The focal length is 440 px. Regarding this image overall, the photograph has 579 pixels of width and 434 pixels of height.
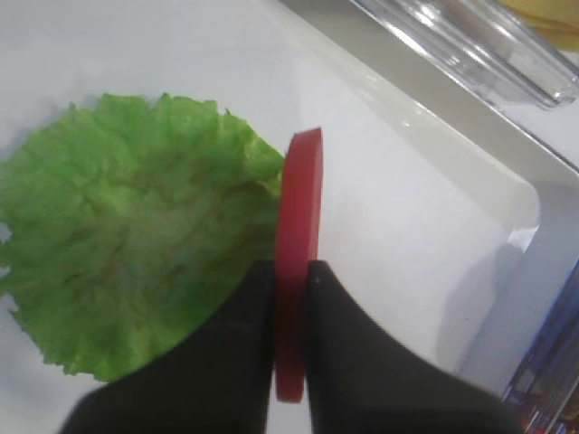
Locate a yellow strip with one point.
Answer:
(543, 12)

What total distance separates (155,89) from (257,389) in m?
0.149

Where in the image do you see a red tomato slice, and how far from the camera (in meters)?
(298,227), 0.107 meters

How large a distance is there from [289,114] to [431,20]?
7.0 cm

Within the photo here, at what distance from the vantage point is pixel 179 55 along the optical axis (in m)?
0.189

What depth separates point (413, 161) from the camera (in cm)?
22.2

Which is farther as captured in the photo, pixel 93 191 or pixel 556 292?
pixel 556 292

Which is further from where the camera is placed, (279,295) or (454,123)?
(454,123)

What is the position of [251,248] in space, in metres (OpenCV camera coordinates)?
(-0.017, 0.018, 0.180)

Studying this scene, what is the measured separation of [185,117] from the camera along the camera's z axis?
0.559 ft

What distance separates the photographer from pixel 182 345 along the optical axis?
7.5 cm

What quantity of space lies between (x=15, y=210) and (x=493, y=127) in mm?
207

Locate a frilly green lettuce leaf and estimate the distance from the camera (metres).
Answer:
(137, 235), 0.171 metres

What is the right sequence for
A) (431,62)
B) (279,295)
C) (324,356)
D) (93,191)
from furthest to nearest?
(431,62), (93,191), (279,295), (324,356)

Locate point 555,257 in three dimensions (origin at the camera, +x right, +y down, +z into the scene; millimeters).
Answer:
(135, 28, 228)

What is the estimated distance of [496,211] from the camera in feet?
0.774

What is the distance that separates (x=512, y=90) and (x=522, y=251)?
3.75 inches

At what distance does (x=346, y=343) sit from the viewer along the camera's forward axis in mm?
76

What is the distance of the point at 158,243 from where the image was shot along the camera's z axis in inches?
6.81

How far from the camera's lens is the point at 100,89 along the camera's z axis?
0.598ft
